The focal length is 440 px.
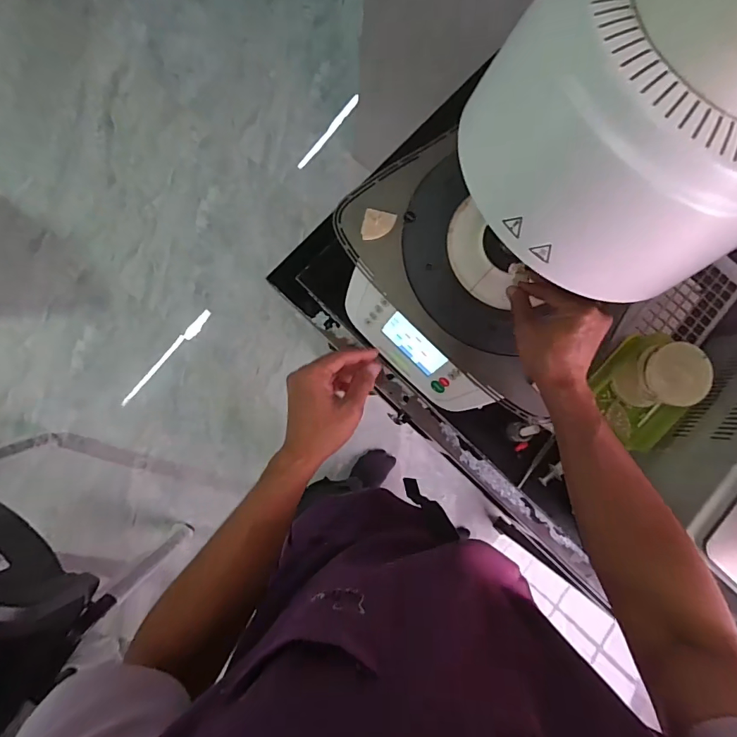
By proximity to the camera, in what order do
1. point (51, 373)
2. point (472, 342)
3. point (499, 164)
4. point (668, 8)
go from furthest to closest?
point (51, 373) → point (472, 342) → point (499, 164) → point (668, 8)

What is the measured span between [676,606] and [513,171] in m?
0.375

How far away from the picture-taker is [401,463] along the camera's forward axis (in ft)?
4.582

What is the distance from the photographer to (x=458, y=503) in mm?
1398

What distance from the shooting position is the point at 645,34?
0.280m

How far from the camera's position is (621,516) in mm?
396

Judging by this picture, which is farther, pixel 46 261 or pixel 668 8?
pixel 46 261

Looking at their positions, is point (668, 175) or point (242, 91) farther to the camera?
point (242, 91)

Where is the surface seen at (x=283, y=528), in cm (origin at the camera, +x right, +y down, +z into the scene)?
(-8.1, 15.2, 41.4)

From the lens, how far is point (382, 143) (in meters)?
1.017

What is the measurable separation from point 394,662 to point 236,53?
5.648 feet

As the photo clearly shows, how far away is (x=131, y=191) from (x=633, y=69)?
150.0cm

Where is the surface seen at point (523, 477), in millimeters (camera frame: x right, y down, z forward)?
(242, 170, 682)

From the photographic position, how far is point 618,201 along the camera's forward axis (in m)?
0.312

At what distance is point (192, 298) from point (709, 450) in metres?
1.350

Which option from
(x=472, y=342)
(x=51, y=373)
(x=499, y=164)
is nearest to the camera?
(x=499, y=164)

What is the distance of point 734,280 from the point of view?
63.8 cm

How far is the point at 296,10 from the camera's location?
1.437 meters

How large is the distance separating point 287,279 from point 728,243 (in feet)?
1.748

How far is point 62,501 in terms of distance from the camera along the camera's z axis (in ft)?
4.152

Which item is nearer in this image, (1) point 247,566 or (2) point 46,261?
(1) point 247,566

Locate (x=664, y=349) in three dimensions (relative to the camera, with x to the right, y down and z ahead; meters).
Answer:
(0.366, -0.023, 0.541)

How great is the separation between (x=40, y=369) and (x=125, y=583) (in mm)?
724
